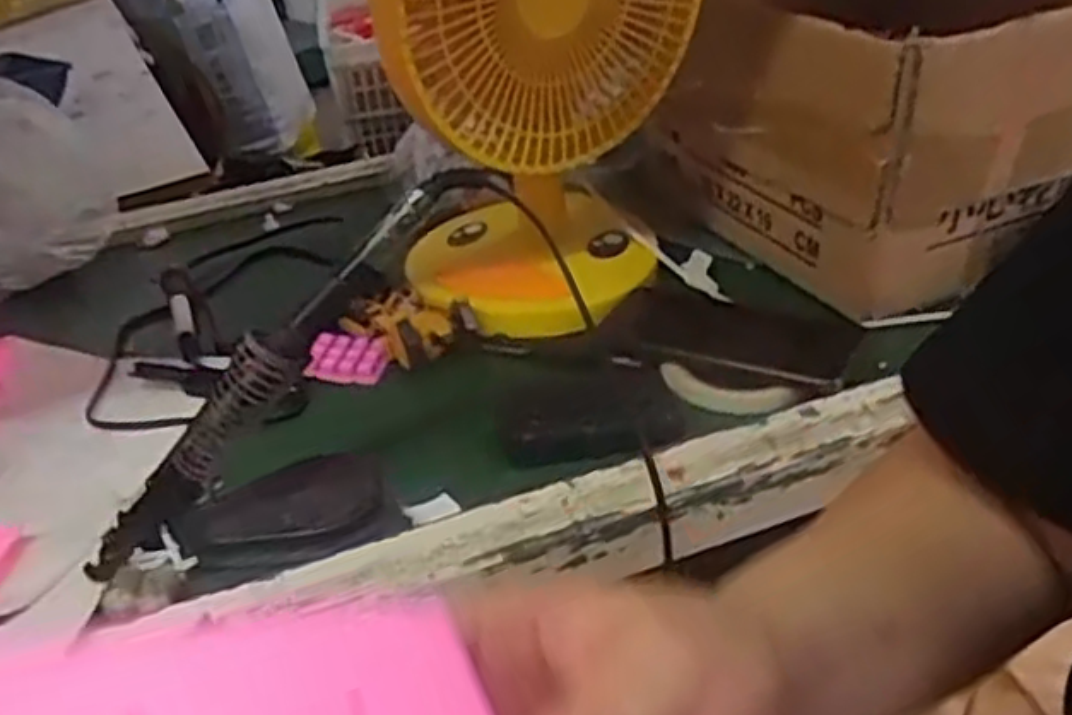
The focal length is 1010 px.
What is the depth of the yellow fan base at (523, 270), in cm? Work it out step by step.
Edges: (404, 263), (657, 263)
True size ≈ 19.4 cm
Apparent size = 657 - 404 = 253 px
Depth = focal length × true size / apparent size = 1010 × 19.4 / 253 = 77.4 cm
